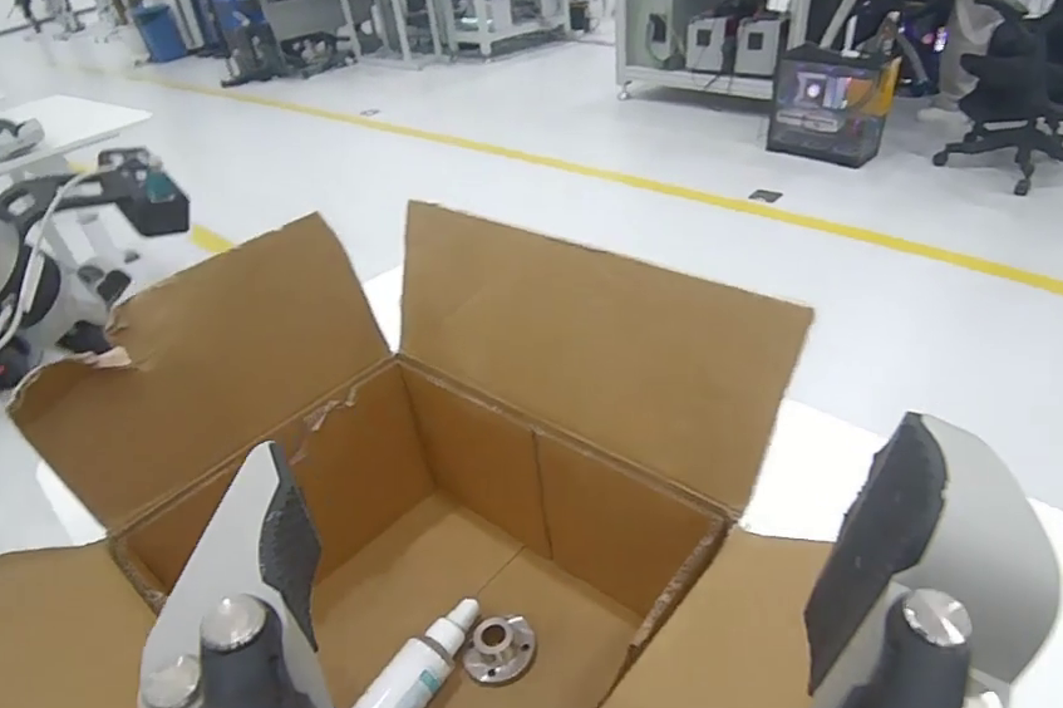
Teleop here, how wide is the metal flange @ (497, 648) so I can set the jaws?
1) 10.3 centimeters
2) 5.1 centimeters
2
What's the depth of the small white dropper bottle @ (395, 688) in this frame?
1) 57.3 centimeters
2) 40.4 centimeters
2
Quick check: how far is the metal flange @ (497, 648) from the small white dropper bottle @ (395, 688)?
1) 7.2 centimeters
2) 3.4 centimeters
1
